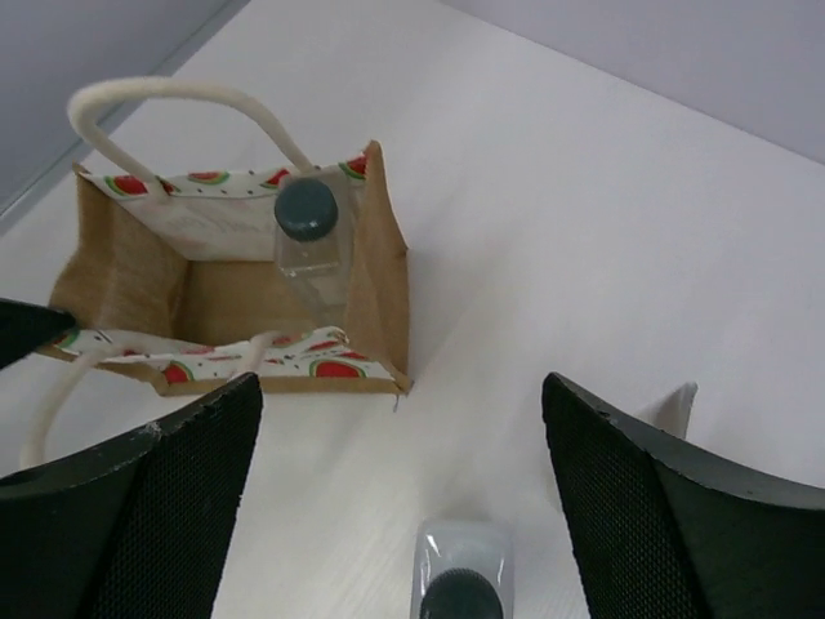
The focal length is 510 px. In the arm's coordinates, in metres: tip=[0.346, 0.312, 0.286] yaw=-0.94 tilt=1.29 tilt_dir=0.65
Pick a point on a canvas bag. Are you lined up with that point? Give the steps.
Canvas bag: pixel (379, 277)
Where the gripper would land, going straight down: (432, 477)
Offset right in the picture ≈ -0.030 m
Offset up in the picture ≈ 0.125 m
Picture right, in the arm's axes = (cos(yaw), sin(yaw)) = (cos(-0.94), sin(-0.94)) = (0.590, -0.808)
Picture up, in the arm's axes = (-sin(yaw), cos(yaw)) = (0.808, 0.590)
Move = offset right · picture right + offset up · picture up = -0.030 · (0.590, -0.808) + 0.125 · (0.808, 0.590) = (0.083, 0.098) m
Target = tip + move = (0.346, 0.312) + (0.083, 0.098) = (0.429, 0.410) m
Length of the move = √(0.083² + 0.098²) = 0.128 m
Lined up (within 0.02 m)? 0.128 ≥ 0.02, so no
